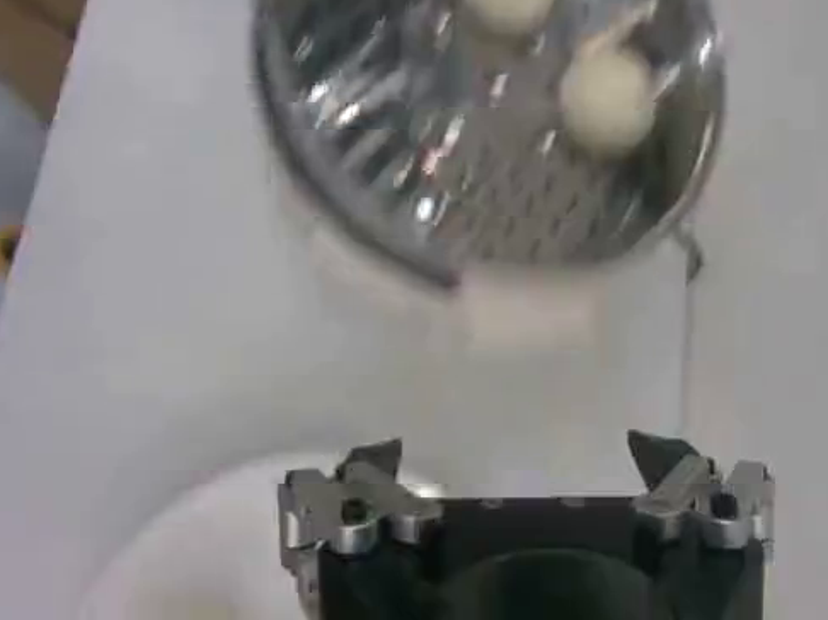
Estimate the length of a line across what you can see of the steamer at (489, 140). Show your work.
Real size ≈ 27.3 cm
Edges: (273, 140), (718, 140)
Size in the image = 718 - 273 = 445 px
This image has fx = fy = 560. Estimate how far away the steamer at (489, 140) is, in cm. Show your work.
Distance = focal length · real size / size in the image = 560 · 27.3 / 445 = 34.4 cm
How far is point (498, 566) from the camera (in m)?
0.111
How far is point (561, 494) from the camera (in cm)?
53.5
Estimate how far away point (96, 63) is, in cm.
43.0
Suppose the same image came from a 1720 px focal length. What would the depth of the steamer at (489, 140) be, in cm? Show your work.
Distance = focal length · real size / size in the image = 1720 · 27.3 / 445 = 105.5 cm
